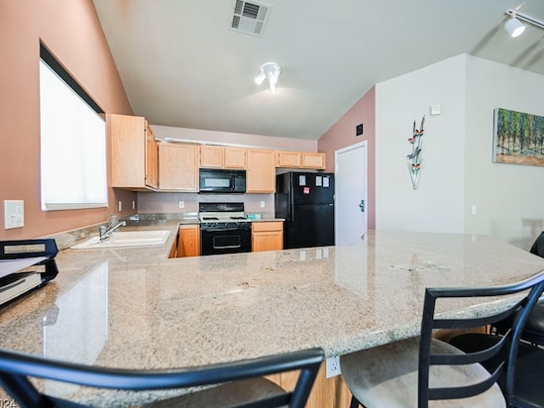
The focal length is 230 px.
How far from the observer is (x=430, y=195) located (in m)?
2.74

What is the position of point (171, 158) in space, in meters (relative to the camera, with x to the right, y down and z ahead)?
(-1.48, -0.67, 3.54)

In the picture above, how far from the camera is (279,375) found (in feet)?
2.75

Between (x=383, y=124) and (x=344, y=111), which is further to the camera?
(x=344, y=111)

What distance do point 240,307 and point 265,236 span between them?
3085 millimetres

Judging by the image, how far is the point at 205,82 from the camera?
9.92 feet

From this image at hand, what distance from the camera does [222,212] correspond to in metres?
4.06

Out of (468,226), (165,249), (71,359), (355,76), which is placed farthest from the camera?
(355,76)

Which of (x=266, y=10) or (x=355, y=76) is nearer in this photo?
(x=266, y=10)

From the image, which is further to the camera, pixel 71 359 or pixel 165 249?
pixel 165 249

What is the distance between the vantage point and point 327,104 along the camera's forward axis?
3.61 metres

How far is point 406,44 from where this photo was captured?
249cm

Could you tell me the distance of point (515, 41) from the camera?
8.01ft

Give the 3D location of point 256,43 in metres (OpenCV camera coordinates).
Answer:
(-0.16, -1.71, 2.50)

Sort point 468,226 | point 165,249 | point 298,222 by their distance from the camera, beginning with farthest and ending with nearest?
point 298,222 → point 468,226 → point 165,249

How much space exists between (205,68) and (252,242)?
2.38 metres

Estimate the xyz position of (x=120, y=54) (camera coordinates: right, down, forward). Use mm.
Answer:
(-1604, -1582, 2540)

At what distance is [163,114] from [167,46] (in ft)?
4.19

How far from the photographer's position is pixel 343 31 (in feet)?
7.77

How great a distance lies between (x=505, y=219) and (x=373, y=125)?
6.50 feet

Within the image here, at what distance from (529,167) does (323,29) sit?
3095 millimetres

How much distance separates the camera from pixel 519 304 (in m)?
0.59

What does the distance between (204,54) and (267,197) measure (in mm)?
2405
